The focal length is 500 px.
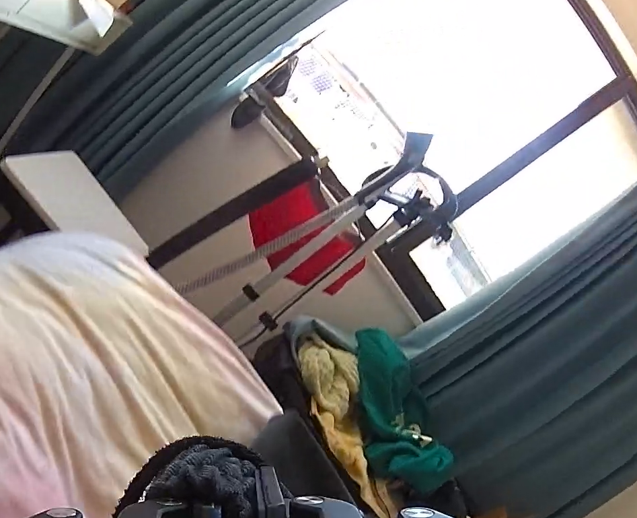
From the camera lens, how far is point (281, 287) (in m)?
1.528

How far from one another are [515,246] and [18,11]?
1.880 m

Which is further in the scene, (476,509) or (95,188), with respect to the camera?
(476,509)

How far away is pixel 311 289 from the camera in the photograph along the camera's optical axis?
120.5cm

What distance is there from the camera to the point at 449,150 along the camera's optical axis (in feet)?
6.337

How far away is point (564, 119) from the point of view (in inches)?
73.57

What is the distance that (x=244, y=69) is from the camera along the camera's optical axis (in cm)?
158.9

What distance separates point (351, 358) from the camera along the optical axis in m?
1.645

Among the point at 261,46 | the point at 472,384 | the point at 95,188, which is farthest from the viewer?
the point at 472,384

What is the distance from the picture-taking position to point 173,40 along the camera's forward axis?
63.05 inches

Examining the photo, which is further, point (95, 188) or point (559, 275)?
point (559, 275)

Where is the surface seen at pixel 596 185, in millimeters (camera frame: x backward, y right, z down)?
(-1911, 1191, -362)

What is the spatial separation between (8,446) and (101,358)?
0.153m

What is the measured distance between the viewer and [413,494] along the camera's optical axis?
4.823ft

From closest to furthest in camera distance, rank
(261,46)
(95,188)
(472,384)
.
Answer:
(95,188), (261,46), (472,384)

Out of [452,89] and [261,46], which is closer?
[261,46]

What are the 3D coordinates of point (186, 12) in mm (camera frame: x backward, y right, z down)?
(-1556, -411, -872)

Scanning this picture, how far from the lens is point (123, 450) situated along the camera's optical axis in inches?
14.75

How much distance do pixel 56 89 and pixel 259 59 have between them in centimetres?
71.8

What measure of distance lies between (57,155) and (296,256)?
71.0 cm

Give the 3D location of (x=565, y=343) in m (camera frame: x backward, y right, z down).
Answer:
(-1.828, 0.998, 0.287)

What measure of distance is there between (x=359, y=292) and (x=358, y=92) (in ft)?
2.534

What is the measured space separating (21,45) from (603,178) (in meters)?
2.335
